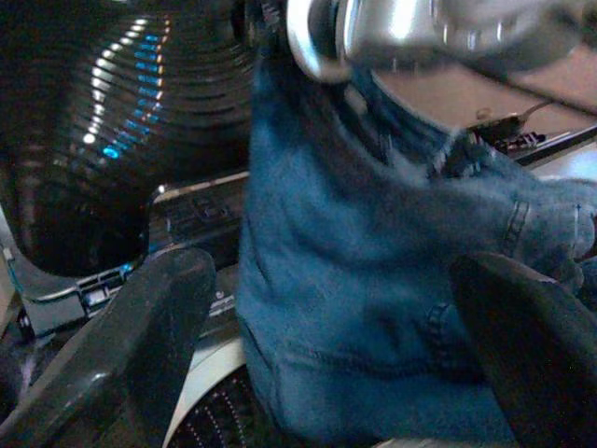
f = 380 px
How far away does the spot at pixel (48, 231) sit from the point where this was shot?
approximately 40.3cm
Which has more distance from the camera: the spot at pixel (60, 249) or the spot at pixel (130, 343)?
the spot at pixel (60, 249)
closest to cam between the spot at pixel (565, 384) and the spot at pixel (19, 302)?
the spot at pixel (565, 384)
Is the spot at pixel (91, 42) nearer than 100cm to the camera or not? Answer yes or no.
yes
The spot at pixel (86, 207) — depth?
approximately 43.0cm
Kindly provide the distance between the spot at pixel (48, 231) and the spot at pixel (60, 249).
approximately 2.2cm
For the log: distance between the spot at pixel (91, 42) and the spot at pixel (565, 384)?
approximately 55.0cm
